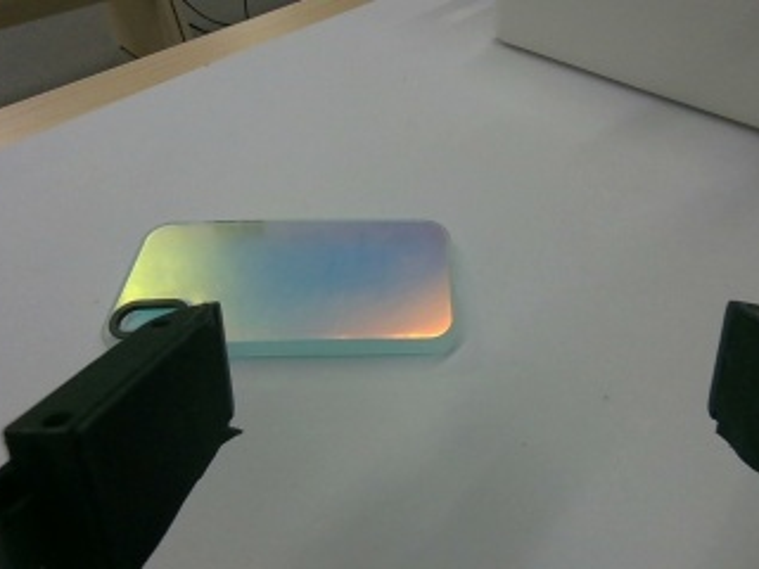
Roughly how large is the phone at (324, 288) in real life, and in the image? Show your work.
Actual size: about 14.8 cm
Endpoints: (124, 288), (451, 288)
Size in the image = 451 - 124 = 327 px
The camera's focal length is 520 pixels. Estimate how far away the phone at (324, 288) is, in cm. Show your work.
Depth = focal length * actual size / size in the image = 520 * 14.8 / 327 = 23.5 cm
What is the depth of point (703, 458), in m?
0.19
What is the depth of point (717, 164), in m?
0.31
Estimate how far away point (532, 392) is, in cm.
20.3
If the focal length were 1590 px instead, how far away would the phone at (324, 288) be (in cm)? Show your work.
Depth = focal length * actual size / size in the image = 1590 * 14.8 / 327 = 72.0 cm
